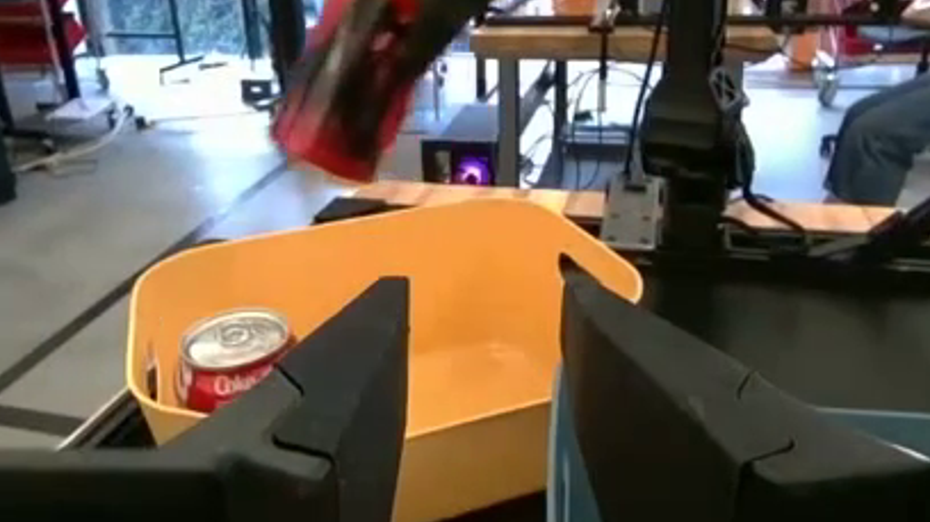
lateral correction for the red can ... 10 centimetres left
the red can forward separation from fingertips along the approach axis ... 22 centimetres
